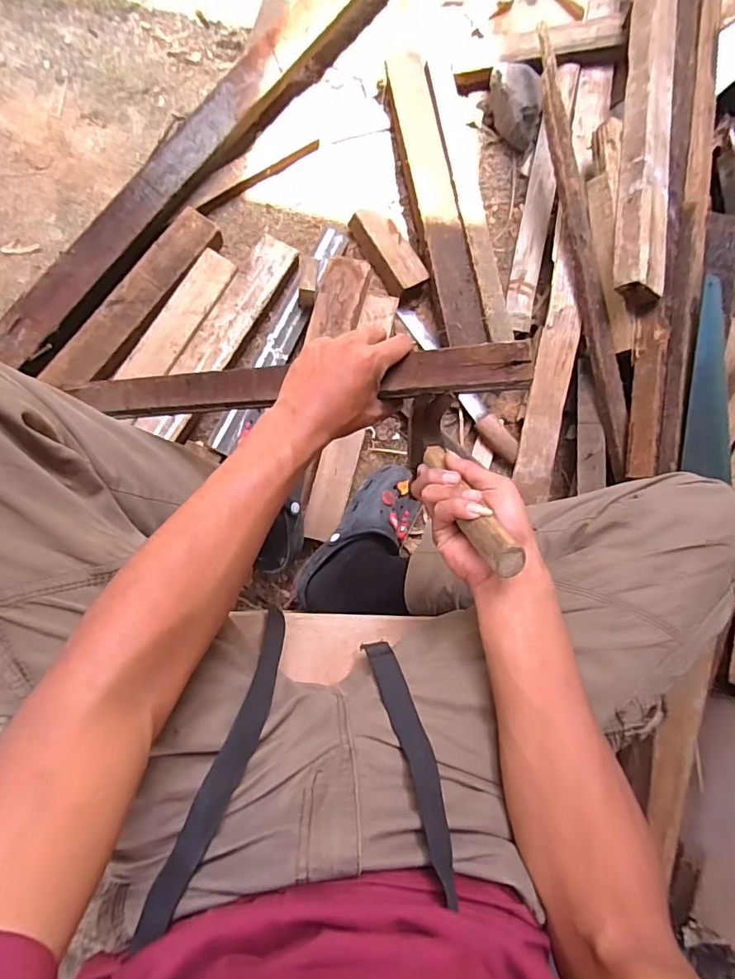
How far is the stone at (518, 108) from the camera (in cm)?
87.5
